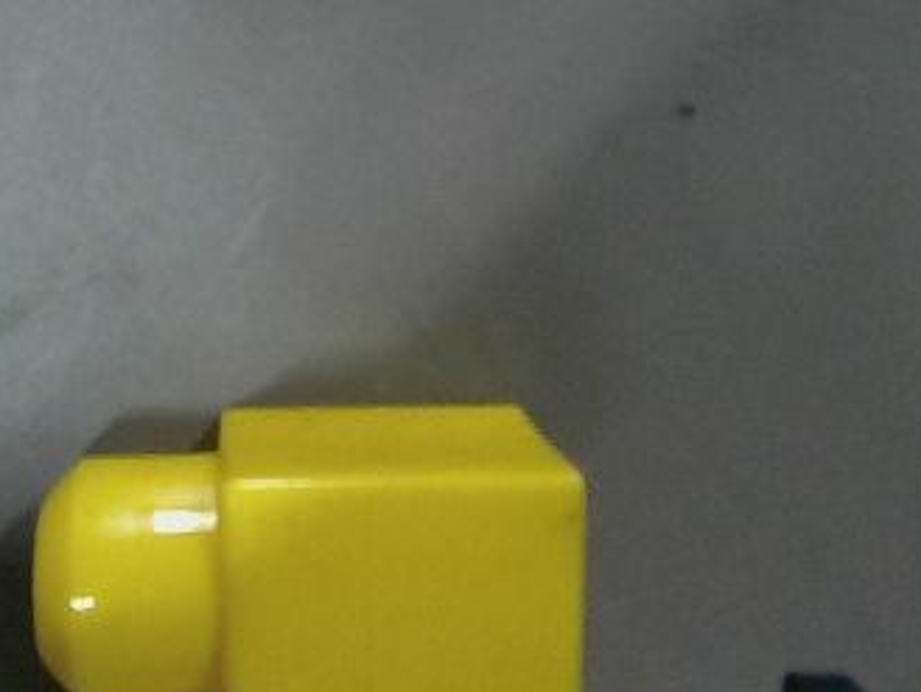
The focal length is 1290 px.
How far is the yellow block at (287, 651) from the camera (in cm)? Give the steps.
Real size: about 5.6 cm
Edges: (43, 651), (580, 651)
Size in pixels = 580 - 43 = 537 px
Distance from the camera = focal length * real size / size in pixels = 1290 * 5.6 / 537 = 13.5 cm
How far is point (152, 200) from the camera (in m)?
0.15
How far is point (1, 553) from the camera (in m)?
0.16
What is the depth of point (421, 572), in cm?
13.1
